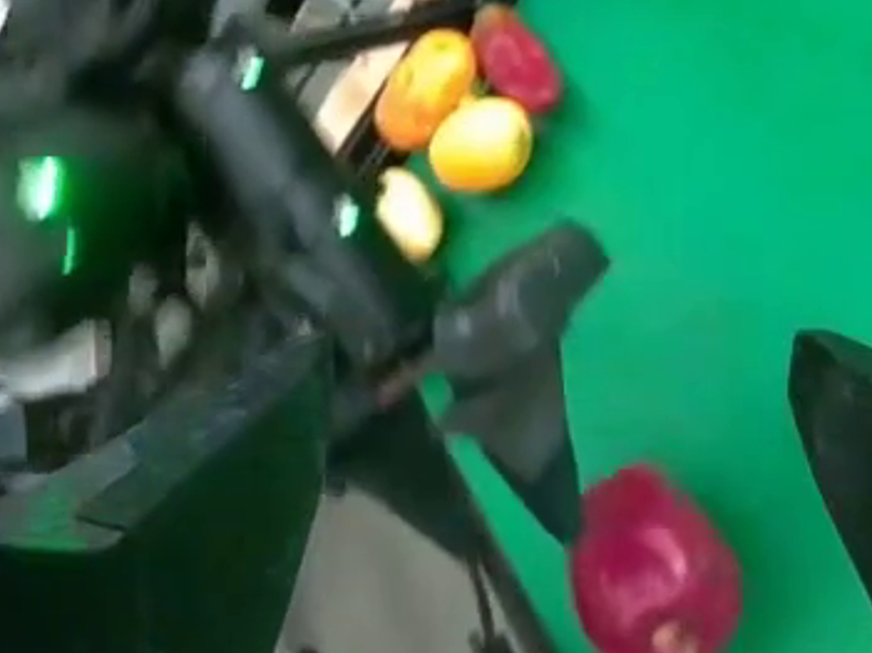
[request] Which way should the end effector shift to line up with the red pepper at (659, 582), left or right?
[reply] right
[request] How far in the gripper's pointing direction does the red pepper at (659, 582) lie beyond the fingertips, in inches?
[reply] 5.7
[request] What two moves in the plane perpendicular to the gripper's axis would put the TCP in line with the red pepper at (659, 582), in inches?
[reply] 2.0 to the right, 7.1 down
